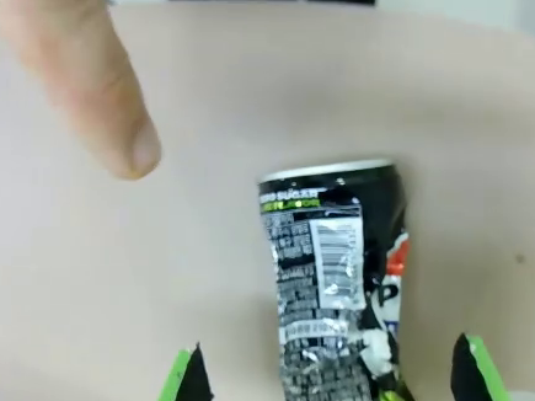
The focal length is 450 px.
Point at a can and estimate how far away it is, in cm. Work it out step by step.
Pixel: (337, 325)
Edges: (279, 325), (398, 310)
Span in pixels = sqrt((398 - 279)^2 + (325 - 310)^2) = 120 px
Real span ≈ 4.1 cm
Distance = focal length * real span / span in pixels = 450 * 4.1 / 120 = 15.4 cm
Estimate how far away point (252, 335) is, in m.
0.20
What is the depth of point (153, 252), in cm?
20.0
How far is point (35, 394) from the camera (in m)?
0.23
